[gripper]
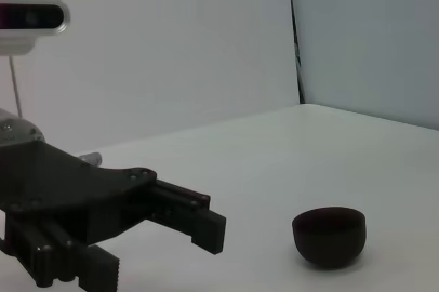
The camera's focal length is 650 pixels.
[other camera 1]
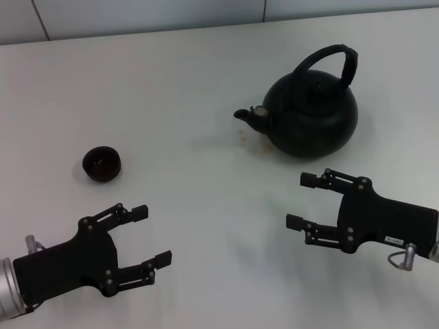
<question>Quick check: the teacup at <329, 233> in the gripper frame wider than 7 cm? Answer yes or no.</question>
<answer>no</answer>
